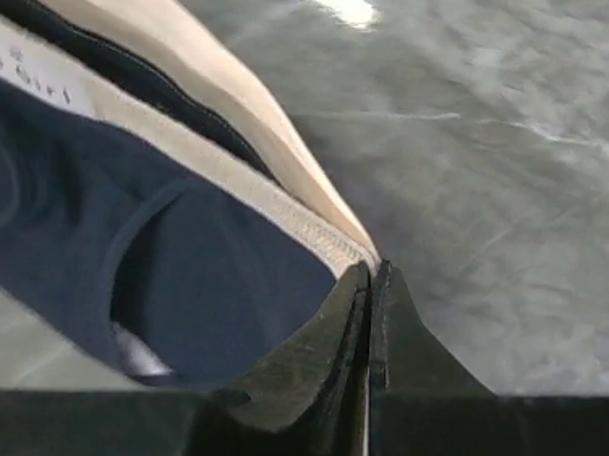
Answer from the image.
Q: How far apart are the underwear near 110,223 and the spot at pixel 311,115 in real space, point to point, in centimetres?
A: My estimate is 10.1 centimetres.
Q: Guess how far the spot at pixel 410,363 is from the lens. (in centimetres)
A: About 8.8 centimetres.
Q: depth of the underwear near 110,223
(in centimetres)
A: The camera is 29.0 centimetres from the underwear near 110,223.
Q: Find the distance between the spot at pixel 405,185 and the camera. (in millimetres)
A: 294 millimetres or so.
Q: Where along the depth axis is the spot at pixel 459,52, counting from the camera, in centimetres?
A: 28.2 centimetres or so.
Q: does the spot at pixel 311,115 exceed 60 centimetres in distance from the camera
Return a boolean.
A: false
